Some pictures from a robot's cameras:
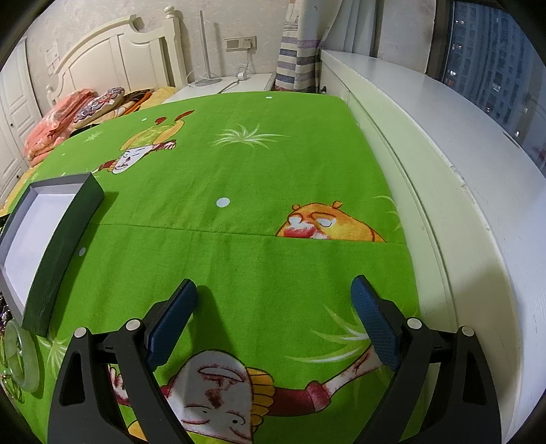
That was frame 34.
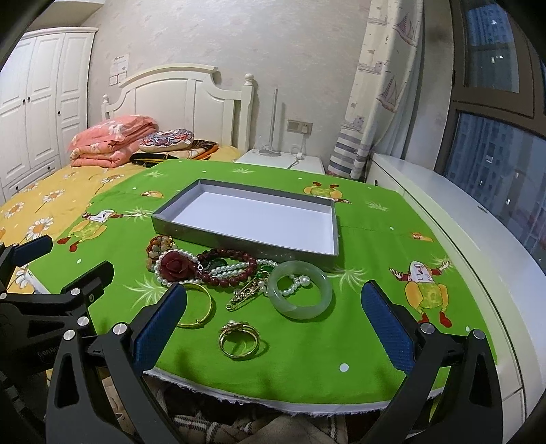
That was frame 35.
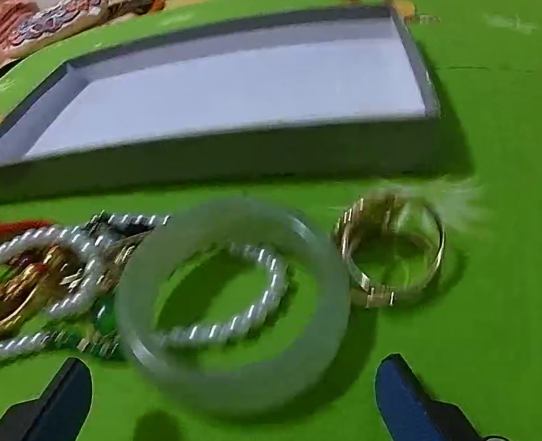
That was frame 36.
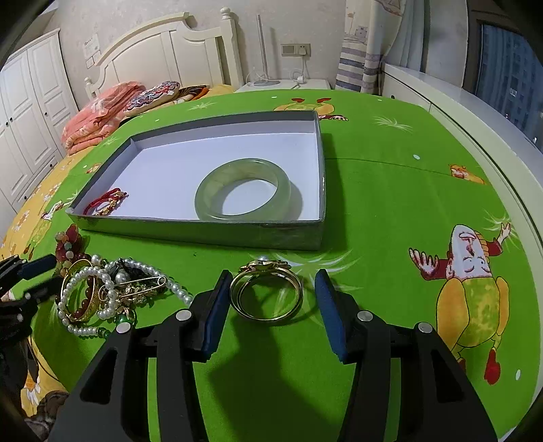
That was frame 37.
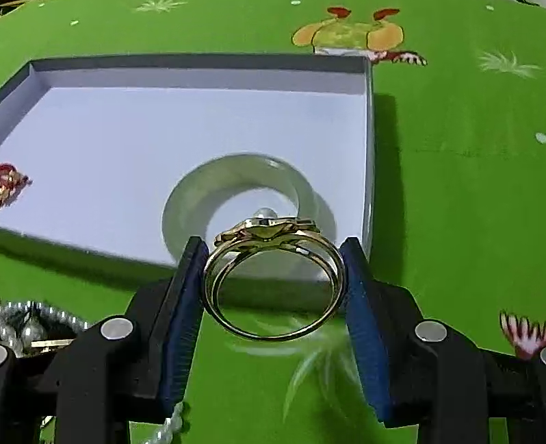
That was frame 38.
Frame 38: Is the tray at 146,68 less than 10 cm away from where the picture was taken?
no
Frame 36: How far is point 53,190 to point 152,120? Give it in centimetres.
The distance is about 8.0 cm.
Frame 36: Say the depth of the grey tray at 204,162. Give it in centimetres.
I'd say 19.2 cm.
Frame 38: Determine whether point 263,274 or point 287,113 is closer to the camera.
Point 263,274, it seems.
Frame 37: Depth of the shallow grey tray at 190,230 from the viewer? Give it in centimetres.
The camera is 13.9 cm from the shallow grey tray at 190,230.
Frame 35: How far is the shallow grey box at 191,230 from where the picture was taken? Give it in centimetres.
Roughly 28.3 cm.
